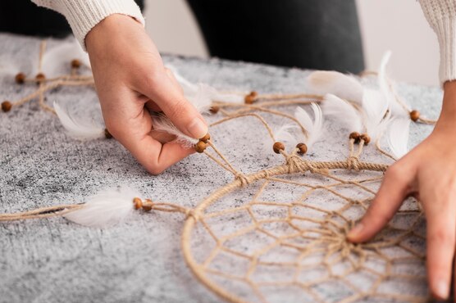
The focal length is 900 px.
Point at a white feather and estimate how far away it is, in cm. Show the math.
Position in the image: (105, 208)
Edge pixels: (70, 220), (139, 195)
Span in pixels = √((139 - 70)² + (220 - 195)²) = 73 px
Actual span ≈ 6.5 cm
Depth = focal length × actual span / span in pixels = 900 × 6.5 / 73 = 80.1 cm
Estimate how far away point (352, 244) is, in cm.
74.0
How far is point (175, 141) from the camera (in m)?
0.863
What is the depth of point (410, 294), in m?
0.695
